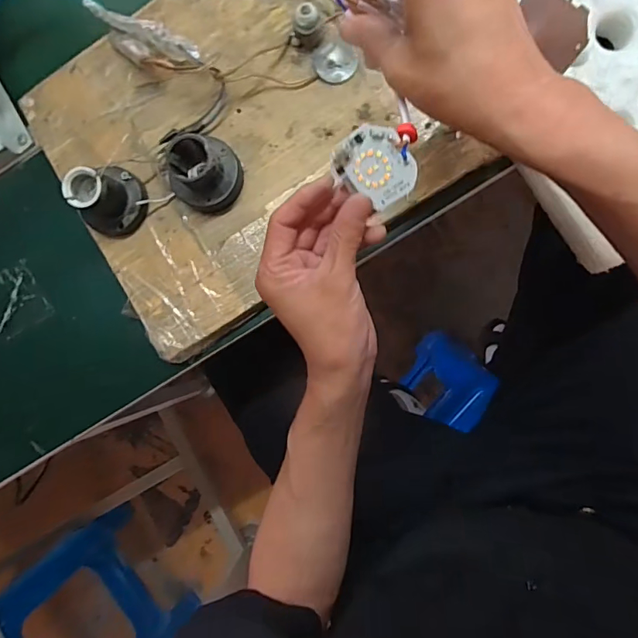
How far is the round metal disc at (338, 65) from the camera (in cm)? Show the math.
Endpoints: (311, 62), (359, 62)
Actual span: about 4.0 cm
Apparent span = 359 - 311 = 48 px
Focal length: about 460 px
Depth = focal length * actual span / apparent span = 460 * 4.0 / 48 = 38.3 cm
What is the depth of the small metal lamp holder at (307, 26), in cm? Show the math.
Endpoints: (306, 2), (308, 51)
Actual span: about 4.0 cm
Apparent span = sqrt((308 - 306)^2 + (51 - 2)^2) = 49 px
Depth = focal length * actual span / apparent span = 460 * 4.0 / 49 = 37.6 cm
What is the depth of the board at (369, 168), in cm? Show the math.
Endpoints: (351, 132), (399, 201)
Actual span: about 5.1 cm
Apparent span = sqrt((399 - 351)^2 + (201 - 132)^2) = 84 px
Depth = focal length * actual span / apparent span = 460 * 5.1 / 84 = 27.9 cm
